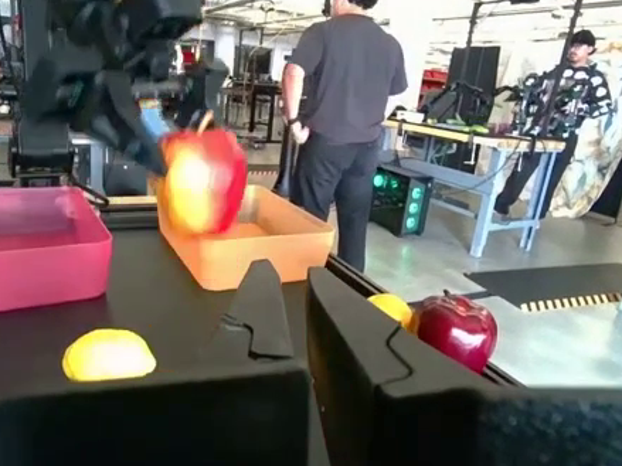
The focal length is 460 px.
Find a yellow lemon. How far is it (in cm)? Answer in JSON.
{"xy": [109, 356], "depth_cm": 34.5}
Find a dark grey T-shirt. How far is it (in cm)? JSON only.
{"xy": [349, 55], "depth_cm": 179.2}
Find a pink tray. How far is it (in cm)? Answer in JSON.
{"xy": [9, 252], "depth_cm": 44.1}
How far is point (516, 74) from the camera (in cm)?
378.3
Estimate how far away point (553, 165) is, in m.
3.624
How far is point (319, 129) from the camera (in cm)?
190.1
